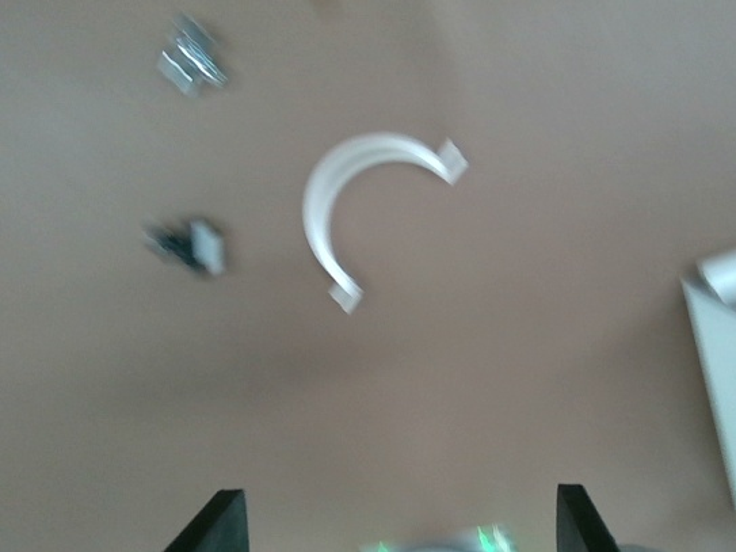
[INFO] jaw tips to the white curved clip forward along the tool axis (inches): 14.6
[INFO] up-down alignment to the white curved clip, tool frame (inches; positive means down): -7.0
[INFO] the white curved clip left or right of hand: left
